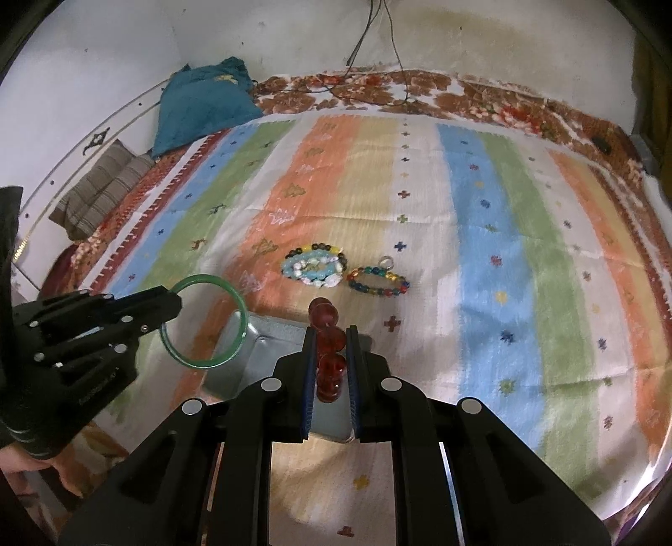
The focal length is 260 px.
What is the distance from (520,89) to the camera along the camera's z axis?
58.5cm

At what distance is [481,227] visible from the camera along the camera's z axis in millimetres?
343

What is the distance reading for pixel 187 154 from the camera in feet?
2.066

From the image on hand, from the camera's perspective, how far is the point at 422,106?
0.621 metres

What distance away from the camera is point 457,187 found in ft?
1.312

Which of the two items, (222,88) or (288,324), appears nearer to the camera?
(288,324)

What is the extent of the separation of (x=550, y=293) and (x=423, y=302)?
0.653ft

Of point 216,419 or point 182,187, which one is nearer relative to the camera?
point 216,419

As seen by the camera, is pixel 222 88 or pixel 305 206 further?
pixel 222 88

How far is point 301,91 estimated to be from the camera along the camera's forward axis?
0.750 m

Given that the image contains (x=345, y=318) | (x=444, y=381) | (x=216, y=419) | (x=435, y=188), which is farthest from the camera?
(x=435, y=188)

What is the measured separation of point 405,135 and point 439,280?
1.295 feet

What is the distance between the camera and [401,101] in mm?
644

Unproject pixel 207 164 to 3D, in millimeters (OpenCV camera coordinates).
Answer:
(-335, -287, 573)

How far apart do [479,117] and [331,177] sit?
541 millimetres

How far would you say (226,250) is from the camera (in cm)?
37.4

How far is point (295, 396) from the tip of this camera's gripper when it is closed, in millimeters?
56

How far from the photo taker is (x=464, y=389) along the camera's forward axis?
0.719ft

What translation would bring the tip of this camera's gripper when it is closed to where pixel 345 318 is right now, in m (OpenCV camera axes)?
(0.011, 0.014, 0.163)

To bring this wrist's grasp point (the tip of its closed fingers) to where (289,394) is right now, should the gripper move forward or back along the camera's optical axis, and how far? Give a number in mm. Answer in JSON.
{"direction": "back", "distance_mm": 54}

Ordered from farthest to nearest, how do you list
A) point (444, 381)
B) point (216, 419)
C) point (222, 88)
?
point (222, 88) → point (444, 381) → point (216, 419)

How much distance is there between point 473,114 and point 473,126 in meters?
0.096

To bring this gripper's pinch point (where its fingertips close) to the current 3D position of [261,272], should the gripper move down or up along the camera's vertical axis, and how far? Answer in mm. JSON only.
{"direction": "up", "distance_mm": 40}

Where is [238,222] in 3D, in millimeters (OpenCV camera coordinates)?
(-163, -87, 409)

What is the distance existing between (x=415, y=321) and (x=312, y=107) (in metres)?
0.717

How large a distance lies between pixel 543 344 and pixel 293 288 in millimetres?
329

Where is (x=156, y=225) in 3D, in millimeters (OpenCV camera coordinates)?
(-387, -106, 456)
